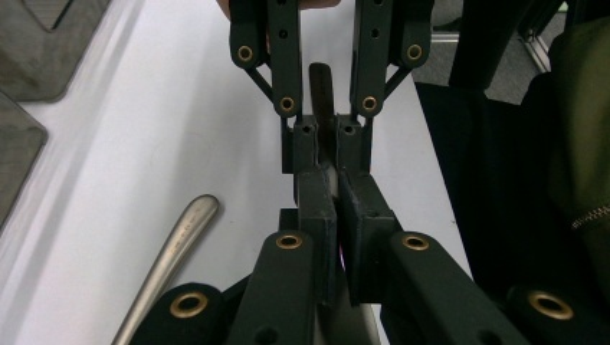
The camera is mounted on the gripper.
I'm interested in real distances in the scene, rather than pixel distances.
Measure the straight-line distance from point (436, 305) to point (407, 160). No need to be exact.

about 6 inches

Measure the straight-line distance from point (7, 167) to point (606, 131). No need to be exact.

about 15 inches

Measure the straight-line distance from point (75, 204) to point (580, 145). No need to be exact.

about 13 inches

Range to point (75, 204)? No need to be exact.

about 7 inches

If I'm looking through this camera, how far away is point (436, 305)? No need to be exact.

about 2 inches

